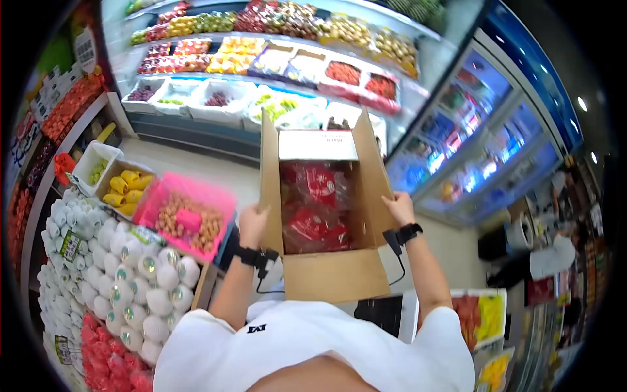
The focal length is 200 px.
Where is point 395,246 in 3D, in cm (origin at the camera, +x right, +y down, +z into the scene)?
(20.5, 11.0, 45.3)

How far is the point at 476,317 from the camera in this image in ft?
2.048

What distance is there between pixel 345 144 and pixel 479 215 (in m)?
2.004

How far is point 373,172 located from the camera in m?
0.603

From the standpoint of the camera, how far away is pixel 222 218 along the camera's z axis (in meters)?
0.792

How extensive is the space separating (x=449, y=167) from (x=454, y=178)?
19.2 centimetres

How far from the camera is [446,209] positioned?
5.847ft

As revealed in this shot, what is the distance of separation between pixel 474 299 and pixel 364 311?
2.332 ft

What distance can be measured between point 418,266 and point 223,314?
17.61 inches

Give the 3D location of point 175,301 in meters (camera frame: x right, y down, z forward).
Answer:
(-0.476, 0.349, 0.513)

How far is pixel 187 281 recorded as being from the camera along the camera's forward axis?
23.05 inches

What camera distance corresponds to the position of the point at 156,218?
715 mm

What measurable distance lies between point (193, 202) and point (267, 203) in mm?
553

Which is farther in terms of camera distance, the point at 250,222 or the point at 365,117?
the point at 365,117

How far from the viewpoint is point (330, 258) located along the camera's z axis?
556 mm

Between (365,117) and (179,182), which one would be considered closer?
(365,117)

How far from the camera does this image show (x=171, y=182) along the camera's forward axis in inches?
30.80

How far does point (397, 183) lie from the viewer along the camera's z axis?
1717 millimetres

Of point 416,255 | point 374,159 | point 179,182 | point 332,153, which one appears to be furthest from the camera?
point 179,182

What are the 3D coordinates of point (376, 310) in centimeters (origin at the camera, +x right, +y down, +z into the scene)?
(39.4, 66.7, 105.1)

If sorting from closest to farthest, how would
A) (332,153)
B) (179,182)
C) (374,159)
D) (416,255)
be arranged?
(416,255), (374,159), (332,153), (179,182)

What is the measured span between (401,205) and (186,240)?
2.853ft
